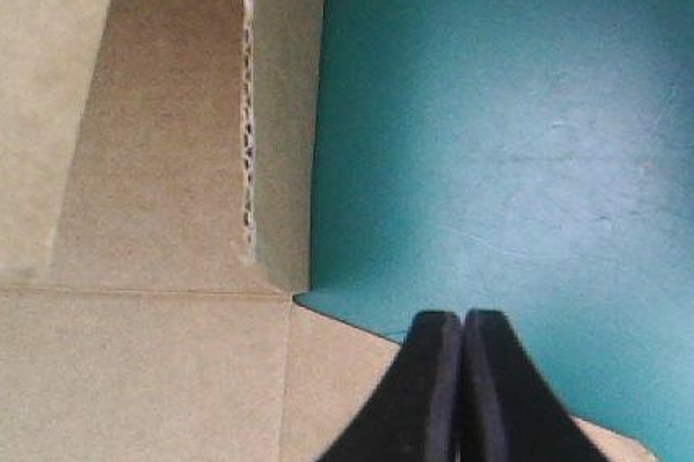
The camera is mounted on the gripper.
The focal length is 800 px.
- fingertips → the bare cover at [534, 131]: 4 in.
